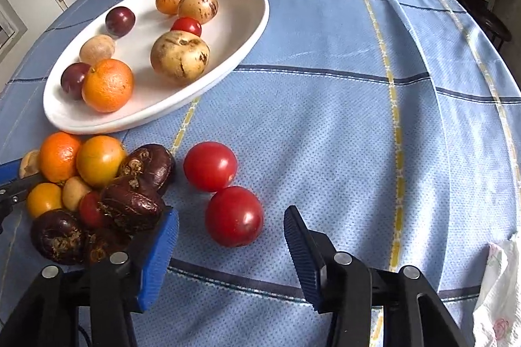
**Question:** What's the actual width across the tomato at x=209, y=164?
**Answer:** 3.1 cm

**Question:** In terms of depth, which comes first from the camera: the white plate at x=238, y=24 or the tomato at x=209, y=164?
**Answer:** The tomato

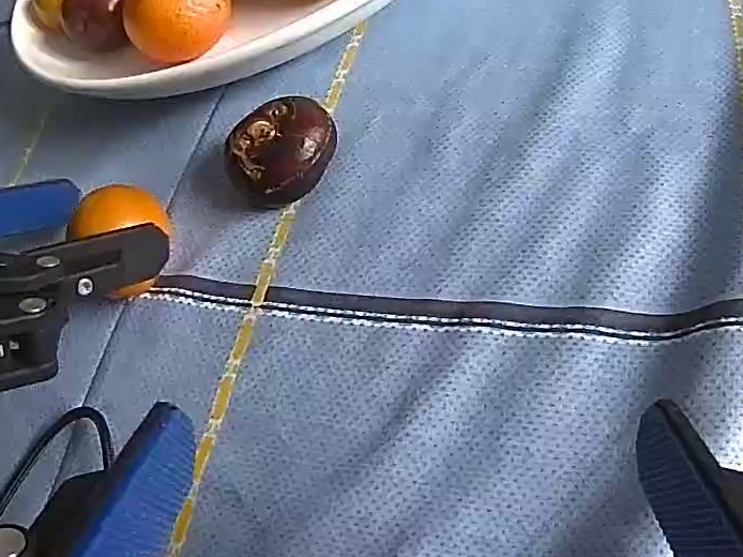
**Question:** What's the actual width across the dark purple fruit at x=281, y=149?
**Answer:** 3.9 cm

